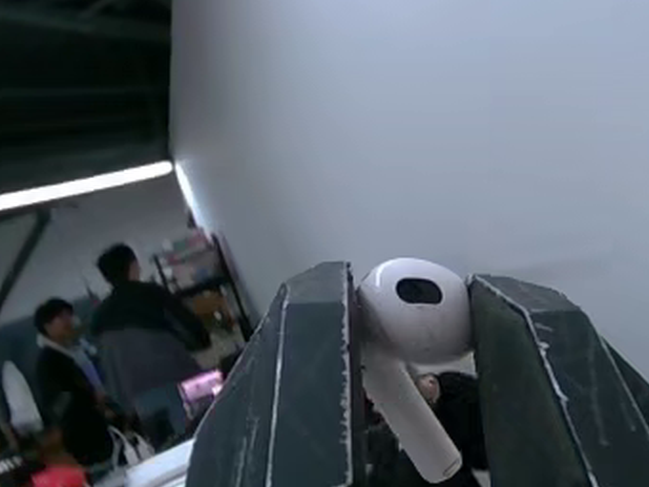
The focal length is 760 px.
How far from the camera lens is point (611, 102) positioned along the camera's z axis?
0.964 m

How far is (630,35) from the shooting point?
2.952 ft

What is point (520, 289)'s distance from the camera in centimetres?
9.0

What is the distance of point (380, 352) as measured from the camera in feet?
0.337

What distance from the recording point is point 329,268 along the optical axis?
0.092 m

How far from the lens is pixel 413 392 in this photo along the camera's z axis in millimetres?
118

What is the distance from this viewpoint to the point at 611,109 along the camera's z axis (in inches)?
38.10

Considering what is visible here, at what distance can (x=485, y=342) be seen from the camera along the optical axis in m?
0.094

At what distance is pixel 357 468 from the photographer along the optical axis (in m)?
0.060
